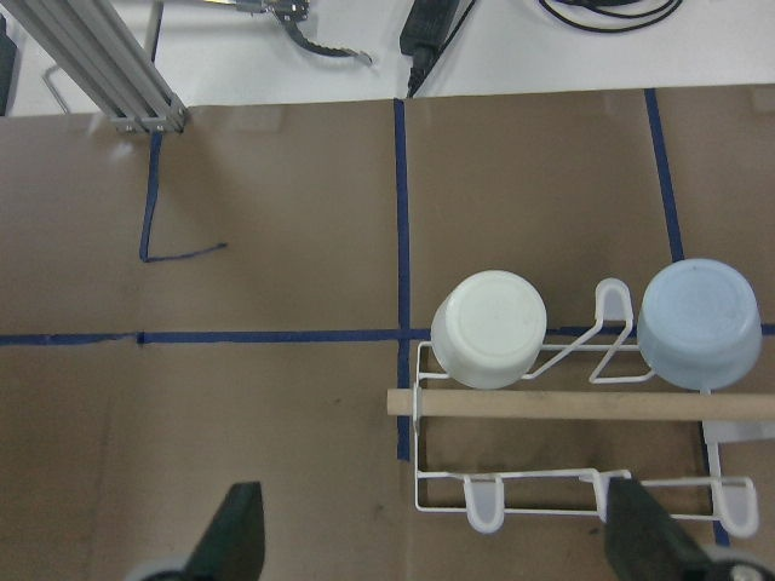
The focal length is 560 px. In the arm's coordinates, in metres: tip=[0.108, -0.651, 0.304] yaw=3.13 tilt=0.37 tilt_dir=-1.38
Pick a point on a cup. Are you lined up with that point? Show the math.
Cup: pixel (488, 329)
Spot straight below the gripper: (437, 463)
Gap right in the picture ≈ 0.035 m
Gap up in the picture ≈ 0.082 m
Picture right, in the arm's axes = (cos(yaw), sin(yaw)) = (cos(3.13), sin(3.13)) = (-1.000, 0.012)
Picture up, in the arm's axes = (-sin(yaw), cos(yaw)) = (-0.012, -1.000)
Move = gap right × picture right + gap up × picture up = 0.035 × (-1.000, 0.012) + 0.082 × (-0.012, -1.000) = (-0.036, -0.082) m
Goal = tip + move = (0.108, -0.651) + (-0.036, -0.082) = (0.072, -0.733) m
Distance to move = √((-0.036)² + (-0.082)²) = 0.090 m
Lined up (within 0.02 m)? 0.090 ≥ 0.02, so no
